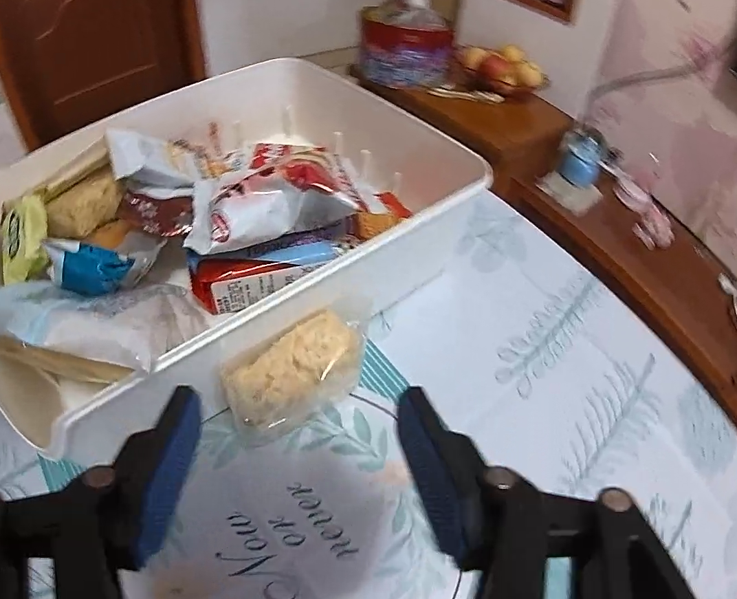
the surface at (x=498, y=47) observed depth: 1.031 m
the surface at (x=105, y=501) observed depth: 0.064 m
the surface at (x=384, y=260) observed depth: 0.226 m
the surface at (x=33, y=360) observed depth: 0.143 m
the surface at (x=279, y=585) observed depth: 0.178 m
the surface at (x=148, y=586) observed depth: 0.163 m
